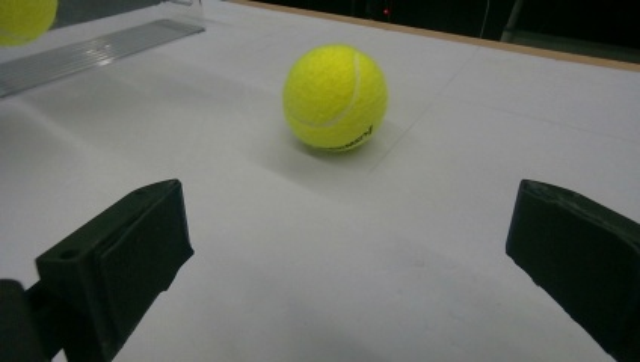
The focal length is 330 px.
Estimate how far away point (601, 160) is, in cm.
21.5
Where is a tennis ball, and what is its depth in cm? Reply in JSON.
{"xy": [334, 92], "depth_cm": 17.8}
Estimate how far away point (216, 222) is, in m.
0.175
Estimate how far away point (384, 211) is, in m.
0.181
